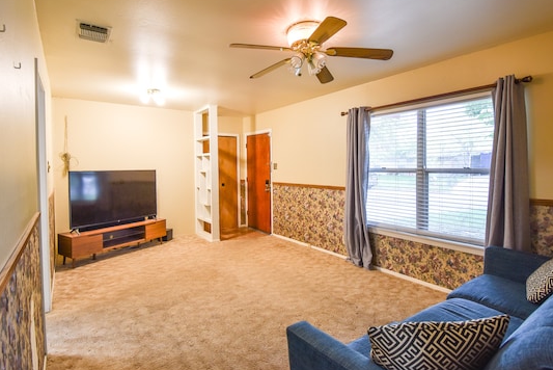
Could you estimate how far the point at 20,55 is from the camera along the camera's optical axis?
4.22 ft

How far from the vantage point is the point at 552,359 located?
922 mm

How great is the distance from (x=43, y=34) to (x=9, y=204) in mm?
1973

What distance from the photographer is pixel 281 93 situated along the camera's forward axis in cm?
431

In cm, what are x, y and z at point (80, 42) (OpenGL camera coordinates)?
(-167, 122, -235)

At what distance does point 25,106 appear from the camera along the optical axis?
1.40 meters

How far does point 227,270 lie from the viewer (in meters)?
3.84

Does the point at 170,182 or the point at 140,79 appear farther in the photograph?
the point at 170,182

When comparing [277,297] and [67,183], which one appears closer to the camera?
[277,297]

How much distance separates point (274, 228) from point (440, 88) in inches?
143

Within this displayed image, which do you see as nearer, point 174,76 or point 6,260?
point 6,260

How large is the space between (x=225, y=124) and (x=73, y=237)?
11.4ft

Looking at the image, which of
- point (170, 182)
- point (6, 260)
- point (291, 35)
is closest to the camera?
point (6, 260)

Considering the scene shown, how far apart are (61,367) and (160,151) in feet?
12.5

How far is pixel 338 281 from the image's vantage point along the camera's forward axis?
139 inches

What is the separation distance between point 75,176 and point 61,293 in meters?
1.70

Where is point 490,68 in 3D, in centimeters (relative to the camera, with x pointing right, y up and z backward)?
(204, 112, -284)

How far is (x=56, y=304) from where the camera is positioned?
2.91m

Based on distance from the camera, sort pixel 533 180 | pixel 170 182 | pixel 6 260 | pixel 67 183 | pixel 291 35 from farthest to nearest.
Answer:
1. pixel 170 182
2. pixel 67 183
3. pixel 533 180
4. pixel 291 35
5. pixel 6 260

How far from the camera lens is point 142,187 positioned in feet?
15.8

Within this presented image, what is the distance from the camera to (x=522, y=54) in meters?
2.65

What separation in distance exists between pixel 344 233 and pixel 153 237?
311 cm

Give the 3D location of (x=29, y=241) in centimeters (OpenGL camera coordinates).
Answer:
(-123, -28, -140)
